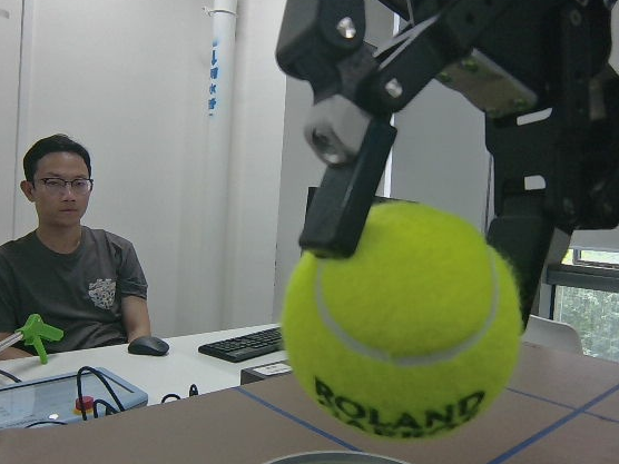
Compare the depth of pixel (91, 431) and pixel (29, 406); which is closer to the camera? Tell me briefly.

From the camera's viewpoint, the closer of pixel (91, 431) and pixel (29, 406) is pixel (91, 431).

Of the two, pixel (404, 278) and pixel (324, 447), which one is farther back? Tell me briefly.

Looking at pixel (404, 278) and pixel (324, 447), the one further back is pixel (324, 447).

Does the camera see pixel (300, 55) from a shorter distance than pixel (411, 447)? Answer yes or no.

yes

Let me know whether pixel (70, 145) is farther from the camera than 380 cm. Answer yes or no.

no

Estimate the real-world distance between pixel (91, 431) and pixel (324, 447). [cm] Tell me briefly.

The segment joining pixel (91, 431) and pixel (324, 447) has a length of 29.5 cm.

